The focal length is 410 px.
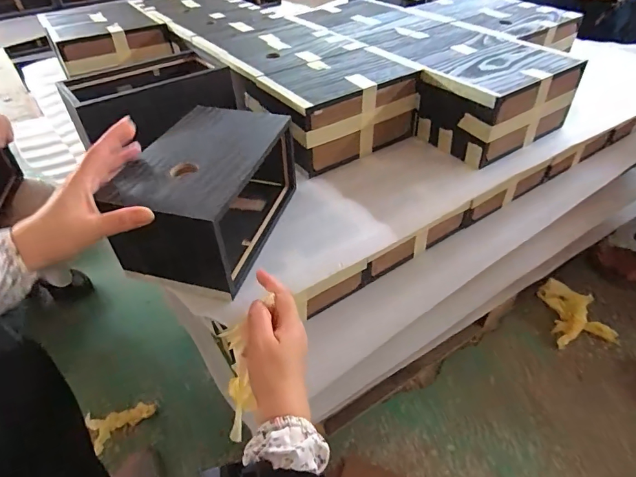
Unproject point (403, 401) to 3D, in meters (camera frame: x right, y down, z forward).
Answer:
(0.182, 0.348, 0.865)

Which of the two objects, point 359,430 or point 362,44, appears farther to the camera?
point 359,430

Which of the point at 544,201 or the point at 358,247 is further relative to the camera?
the point at 544,201

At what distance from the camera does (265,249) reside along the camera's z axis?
48.4 centimetres

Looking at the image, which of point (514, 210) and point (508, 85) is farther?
point (514, 210)

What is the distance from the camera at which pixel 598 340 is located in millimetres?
947

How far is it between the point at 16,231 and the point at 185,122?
0.227 meters

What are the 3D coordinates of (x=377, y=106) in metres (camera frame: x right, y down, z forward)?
(0.090, -0.198, 0.610)

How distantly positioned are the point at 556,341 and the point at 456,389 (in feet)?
0.903

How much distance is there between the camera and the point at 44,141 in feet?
3.278

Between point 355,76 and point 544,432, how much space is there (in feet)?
2.404

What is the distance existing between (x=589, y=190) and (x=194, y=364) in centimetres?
88.2

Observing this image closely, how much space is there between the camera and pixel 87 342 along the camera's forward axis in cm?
94.4

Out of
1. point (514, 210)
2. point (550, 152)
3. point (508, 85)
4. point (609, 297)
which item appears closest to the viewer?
point (508, 85)

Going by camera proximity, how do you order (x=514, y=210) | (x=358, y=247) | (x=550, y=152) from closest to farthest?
1. (x=358, y=247)
2. (x=550, y=152)
3. (x=514, y=210)

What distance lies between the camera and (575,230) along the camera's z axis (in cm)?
83.2

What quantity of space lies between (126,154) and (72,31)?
0.673 metres

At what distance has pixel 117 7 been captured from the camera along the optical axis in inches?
40.97

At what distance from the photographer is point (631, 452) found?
27.45 inches

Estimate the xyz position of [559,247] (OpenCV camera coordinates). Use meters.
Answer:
(0.474, 0.018, 0.798)

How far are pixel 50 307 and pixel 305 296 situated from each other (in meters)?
0.834

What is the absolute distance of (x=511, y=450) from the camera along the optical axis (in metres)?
0.763

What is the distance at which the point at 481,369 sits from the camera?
2.953ft
